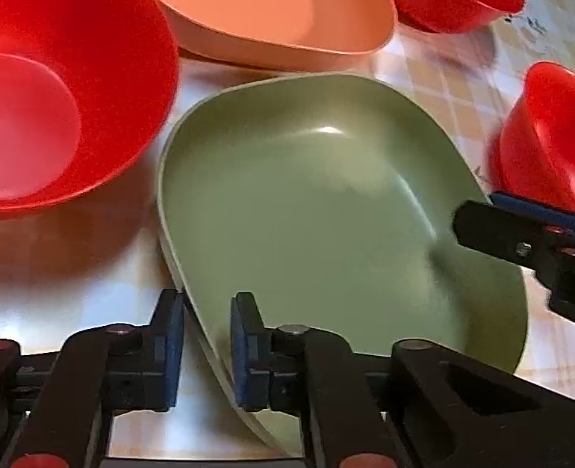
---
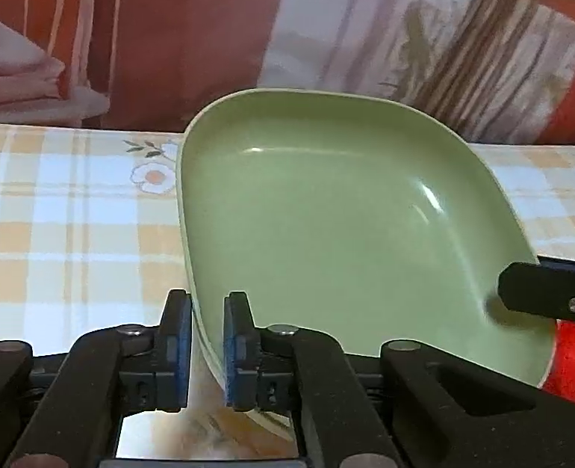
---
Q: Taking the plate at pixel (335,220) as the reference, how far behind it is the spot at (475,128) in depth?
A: 249 mm
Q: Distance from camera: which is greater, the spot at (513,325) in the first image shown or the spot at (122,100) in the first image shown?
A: the spot at (513,325) in the first image shown
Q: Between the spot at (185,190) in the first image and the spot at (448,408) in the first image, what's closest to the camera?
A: the spot at (448,408) in the first image
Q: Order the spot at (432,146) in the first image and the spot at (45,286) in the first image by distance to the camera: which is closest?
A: the spot at (45,286) in the first image
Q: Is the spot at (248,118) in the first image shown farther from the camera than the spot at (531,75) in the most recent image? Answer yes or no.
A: no
